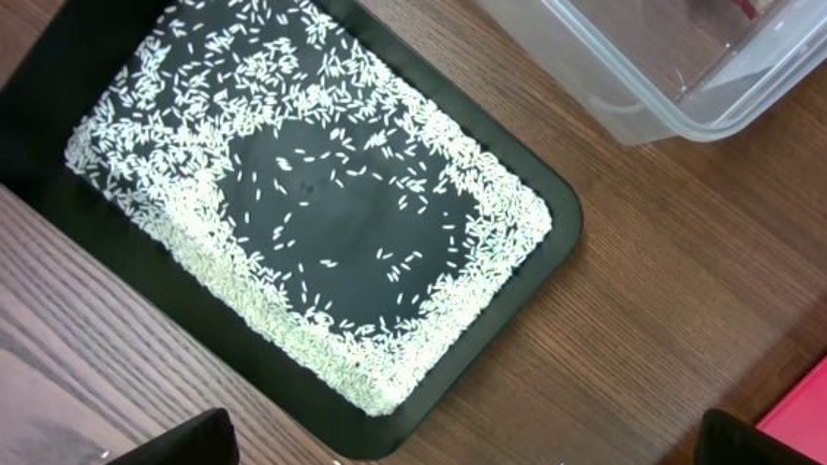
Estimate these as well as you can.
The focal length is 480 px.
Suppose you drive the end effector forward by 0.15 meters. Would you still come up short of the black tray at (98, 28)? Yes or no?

Yes.

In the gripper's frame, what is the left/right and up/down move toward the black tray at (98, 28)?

20.1 centimeters to the left, then 7.5 centimeters up.

